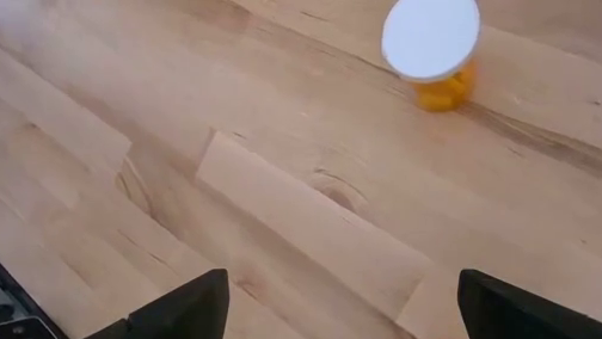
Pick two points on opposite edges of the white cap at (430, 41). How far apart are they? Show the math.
Actual span ≈ 4.2 cm
Edges: (382, 41), (475, 41)
Apparent span = 475 - 382 = 93 px
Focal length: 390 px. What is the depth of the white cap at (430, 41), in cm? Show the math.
Depth = focal length · actual span / apparent span = 390 · 4.2 / 93 = 17.6 cm
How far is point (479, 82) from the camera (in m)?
0.232
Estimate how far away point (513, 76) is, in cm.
22.4
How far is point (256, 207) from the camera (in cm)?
28.9
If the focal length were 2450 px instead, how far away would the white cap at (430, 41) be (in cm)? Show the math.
Depth = focal length · actual span / apparent span = 2450 · 4.2 / 93 = 110.6 cm
